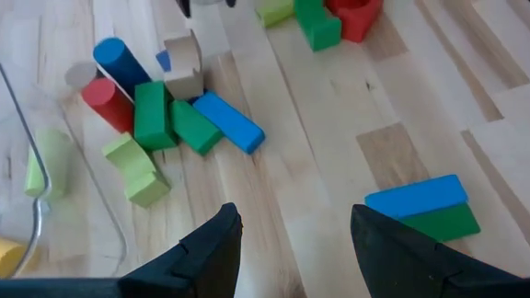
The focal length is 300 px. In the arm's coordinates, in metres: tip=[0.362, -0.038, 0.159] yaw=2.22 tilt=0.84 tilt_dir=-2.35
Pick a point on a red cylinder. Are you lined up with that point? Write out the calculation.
Red cylinder: at (105, 97)
Going straight down, the gripper lands at: (311, 277)
Offset right in the picture ≈ -0.162 m
Offset up in the picture ≈ 0.138 m
Picture right, in the arm's axes = (cos(yaw), sin(yaw)) = (cos(2.22), sin(2.22)) = (-0.605, 0.797)
Picture up, in the arm's axes = (-sin(yaw), cos(yaw)) = (-0.797, -0.605)
Move = offset right × picture right + offset up × picture up = -0.162 × (-0.605, 0.797) + 0.138 × (-0.797, -0.605) = (-0.012, -0.213) m
Goal = tip + move = (0.362, -0.038) + (-0.012, -0.213) = (0.350, -0.251) m
Distance to move = √((-0.012)² + (-0.213)²) = 0.213 m
Lined up (within 0.02 m)? 0.213 ≥ 0.02, so no
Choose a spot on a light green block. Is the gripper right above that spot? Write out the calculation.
Light green block: at (51, 141)
Going straight down, the gripper lands at: (311, 277)
Offset right in the picture ≈ -0.264 m
Offset up in the picture ≈ 0.140 m
Picture right, in the arm's axes = (cos(yaw), sin(yaw)) = (cos(2.22), sin(2.22)) = (-0.605, 0.797)
Picture up, in the arm's axes = (-sin(yaw), cos(yaw)) = (-0.797, -0.605)
Move = offset right × picture right + offset up × picture up = -0.264 × (-0.605, 0.797) + 0.140 × (-0.797, -0.605) = (0.048, -0.295) m
Goal = tip + move = (0.362, -0.038) + (0.048, -0.295) = (0.410, -0.333) m
Distance to move = √(0.048² + (-0.295)²) = 0.299 m
Lined up (within 0.02 m)? 0.299 ≥ 0.02, so no
